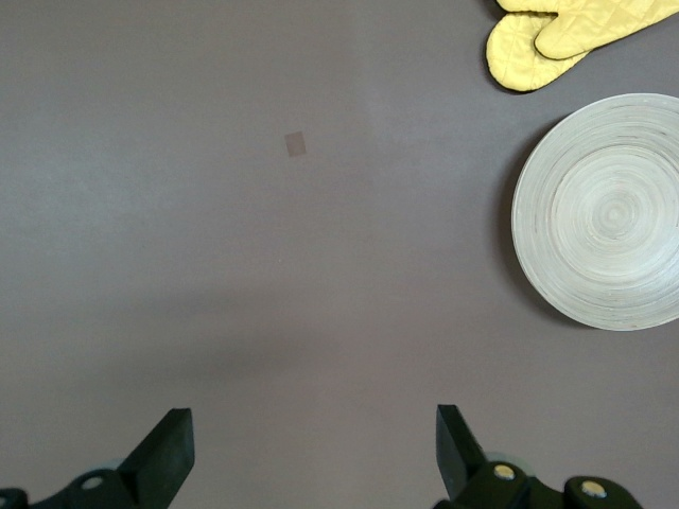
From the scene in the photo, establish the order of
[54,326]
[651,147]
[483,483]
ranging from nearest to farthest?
[483,483], [651,147], [54,326]

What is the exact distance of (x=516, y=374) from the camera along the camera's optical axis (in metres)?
0.582

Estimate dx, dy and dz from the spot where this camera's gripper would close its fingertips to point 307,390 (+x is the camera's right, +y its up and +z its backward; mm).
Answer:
(-41, -126, -422)

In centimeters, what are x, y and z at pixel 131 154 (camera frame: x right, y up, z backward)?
(-28.3, 14.0, -54.6)

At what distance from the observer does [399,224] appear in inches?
21.90

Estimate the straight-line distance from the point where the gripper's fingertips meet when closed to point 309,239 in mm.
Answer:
405

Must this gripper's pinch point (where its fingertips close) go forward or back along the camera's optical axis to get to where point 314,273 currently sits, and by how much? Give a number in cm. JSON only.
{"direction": "forward", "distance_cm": 40.0}

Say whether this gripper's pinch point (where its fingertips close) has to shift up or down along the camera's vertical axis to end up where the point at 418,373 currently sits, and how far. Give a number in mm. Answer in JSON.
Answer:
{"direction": "down", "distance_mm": 100}

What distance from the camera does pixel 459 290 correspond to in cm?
56.7

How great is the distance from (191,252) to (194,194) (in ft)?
0.260

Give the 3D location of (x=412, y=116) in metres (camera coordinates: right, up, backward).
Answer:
(0.091, 0.188, -0.539)

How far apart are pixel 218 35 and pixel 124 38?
4.80 inches

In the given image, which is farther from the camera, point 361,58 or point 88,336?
point 88,336

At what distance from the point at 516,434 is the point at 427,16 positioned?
58.8 cm

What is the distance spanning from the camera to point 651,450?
0.594 meters

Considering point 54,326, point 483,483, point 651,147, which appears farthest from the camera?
point 54,326

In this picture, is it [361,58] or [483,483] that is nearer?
[483,483]

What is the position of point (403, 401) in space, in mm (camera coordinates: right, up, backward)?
(87, -204, -587)

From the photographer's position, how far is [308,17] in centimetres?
52.4

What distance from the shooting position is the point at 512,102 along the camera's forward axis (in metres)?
0.536

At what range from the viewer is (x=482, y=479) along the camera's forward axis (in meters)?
0.102

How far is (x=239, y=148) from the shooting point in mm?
544

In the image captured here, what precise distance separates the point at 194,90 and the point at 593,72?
0.522 metres

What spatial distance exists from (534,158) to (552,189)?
0.049 metres

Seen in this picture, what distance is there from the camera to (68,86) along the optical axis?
0.537 meters

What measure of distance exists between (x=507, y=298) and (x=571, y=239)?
0.113m

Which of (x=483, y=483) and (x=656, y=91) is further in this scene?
(x=656, y=91)
